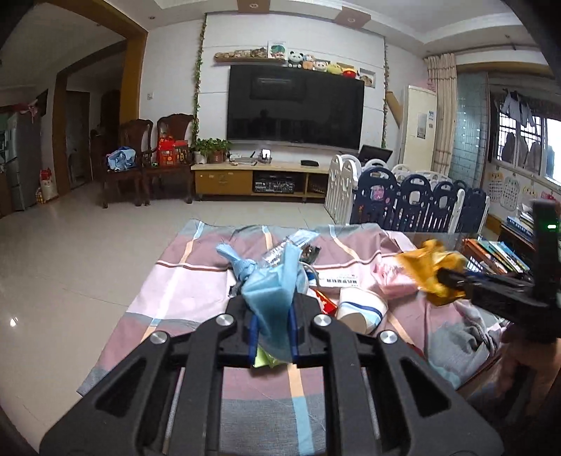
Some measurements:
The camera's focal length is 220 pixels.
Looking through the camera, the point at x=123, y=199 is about 7 feet away.
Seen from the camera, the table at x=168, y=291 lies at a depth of 1 foot.
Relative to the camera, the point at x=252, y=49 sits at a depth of 6 feet.
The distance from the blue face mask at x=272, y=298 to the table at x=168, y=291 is 1 foot.
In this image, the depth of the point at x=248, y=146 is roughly 8 feet.
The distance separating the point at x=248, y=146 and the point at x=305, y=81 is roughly 4 feet.
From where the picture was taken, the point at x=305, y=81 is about 7 feet away.
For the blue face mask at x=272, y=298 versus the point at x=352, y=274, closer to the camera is the blue face mask at x=272, y=298.
